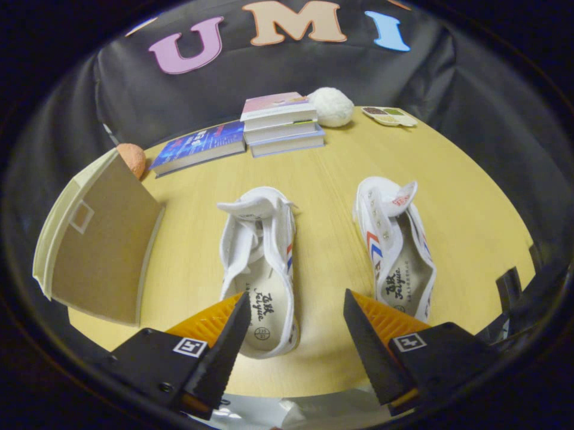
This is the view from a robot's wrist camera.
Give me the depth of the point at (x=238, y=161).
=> I'd say 0.424 m.
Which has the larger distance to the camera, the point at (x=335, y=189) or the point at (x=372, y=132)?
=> Looks like the point at (x=372, y=132).
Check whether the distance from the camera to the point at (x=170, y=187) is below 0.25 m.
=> No.
